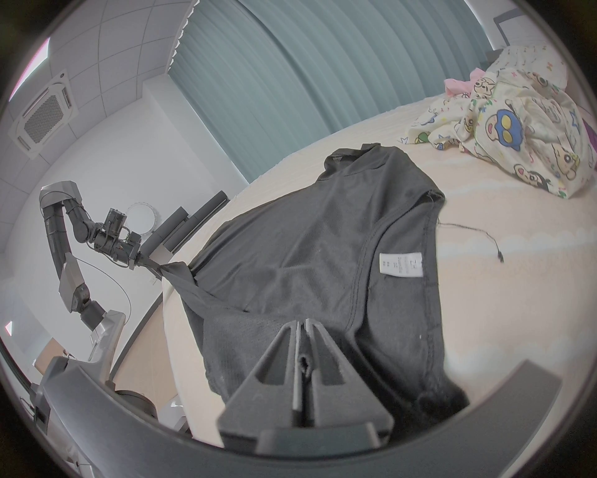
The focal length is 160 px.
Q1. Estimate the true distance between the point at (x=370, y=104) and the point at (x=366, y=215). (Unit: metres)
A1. 1.501

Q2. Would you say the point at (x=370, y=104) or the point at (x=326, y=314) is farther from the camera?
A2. point at (x=370, y=104)

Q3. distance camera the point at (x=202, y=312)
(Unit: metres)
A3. 0.177

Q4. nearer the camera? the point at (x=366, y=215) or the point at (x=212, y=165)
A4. point at (x=366, y=215)

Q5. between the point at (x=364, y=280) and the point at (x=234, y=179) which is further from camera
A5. point at (x=234, y=179)

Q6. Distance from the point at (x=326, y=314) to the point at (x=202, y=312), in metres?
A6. 0.161

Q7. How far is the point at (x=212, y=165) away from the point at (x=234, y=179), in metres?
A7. 0.416

